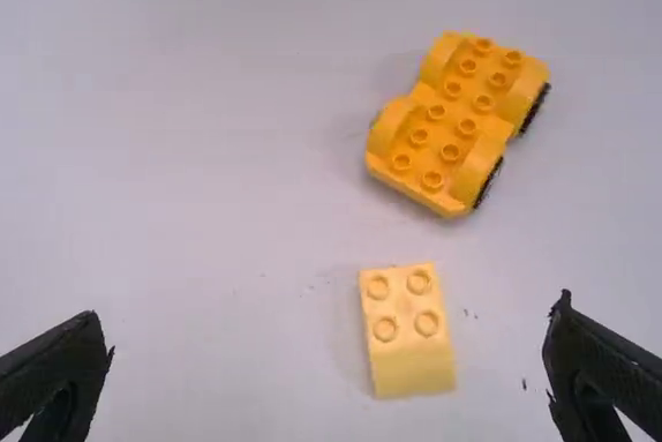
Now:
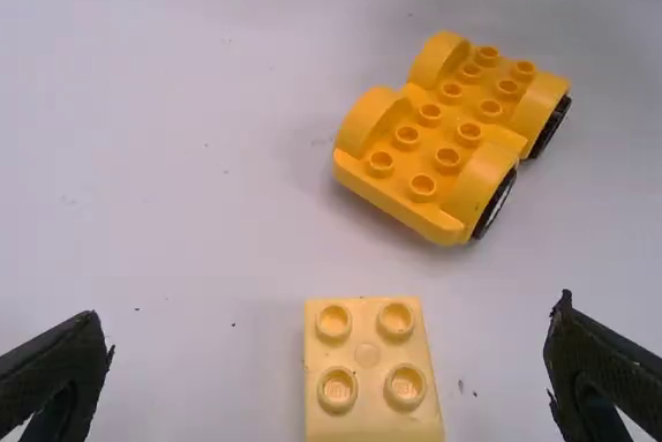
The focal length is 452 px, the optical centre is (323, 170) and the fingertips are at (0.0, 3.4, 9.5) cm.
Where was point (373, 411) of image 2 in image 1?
[409, 338]
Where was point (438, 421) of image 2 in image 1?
[449, 341]
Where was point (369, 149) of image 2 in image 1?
[392, 150]
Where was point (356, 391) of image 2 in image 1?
[397, 328]
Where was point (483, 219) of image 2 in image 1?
[481, 196]
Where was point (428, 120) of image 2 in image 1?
[435, 119]
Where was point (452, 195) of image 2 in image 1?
[455, 185]
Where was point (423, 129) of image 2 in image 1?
[432, 127]
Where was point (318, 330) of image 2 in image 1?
[369, 292]
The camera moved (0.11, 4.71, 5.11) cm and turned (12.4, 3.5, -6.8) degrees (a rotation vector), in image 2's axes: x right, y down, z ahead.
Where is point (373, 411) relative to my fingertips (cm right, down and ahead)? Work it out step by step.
Match in image 1: (409, 338)
Lens distortion: small
Corrected for the turn = (409, 338) rotated by (-12.4, -3.5, 6.8) degrees = (360, 468)
Shift in y = 468 − 411 = 57 px
Pixels from centre = 468 − 170 = 298 px
Depth = (focal length × move down − pixels from centre × move ahead) ÷ shift = (452 × 4.71 − 298 × 5.11) ÷ 57 = (2128.92 − 1522.78) ÷ 57 = 606.14 ÷ 57 = 10.6 cm
Right of the camera = (x − centre x) × depth ÷ focal length = (373 − 323) × 10.6 ÷ 452 = 1.2 cm
Down from the camera = (y − centre y) × depth ÷ focal length = (411 − 170) × 10.6 ÷ 452 = 5.7 cm
Offset = (right, down, depth) − fingertips = (1.2, 5.7, 10.6) − (0.0, 3.4, 9.5) = (1.2, 2.3, 1.1) cm
Between the fingers? no
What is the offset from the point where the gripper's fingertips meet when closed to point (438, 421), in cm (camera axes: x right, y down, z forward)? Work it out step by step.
Match in image 1: (449, 341)
Lens distortion: small
Corrected for the turn = (449, 341) rotated by (-12.4, -3.5, 6.8) degrees = (403, 475)
Shift in y = 475 − 421 = 54 px
Pixels from centre = 475 − 170 = 305 px
Depth = (focal length × move down − pixels from centre × move ahead) ÷ shift = (452 × 4.71 − 305 × 5.11) ÷ 54 = (2128.92 − 1558.55) ÷ 54 = 570.37 ÷ 54 = 10.6 cm
Right of the camera = (x − centre x) × depth ÷ focal length = (438 − 323) × 10.6 ÷ 452 = 2.7 cm
Down from the camera = (y − centre y) × depth ÷ focal length = (421 − 170) × 10.6 ÷ 452 = 5.9 cm
Offset = (right, down, depth) − fingertips = (2.7, 5.9, 10.6) − (0.0, 3.4, 9.5) = (2.7, 2.5, 1.1) cm
Between the fingers? no
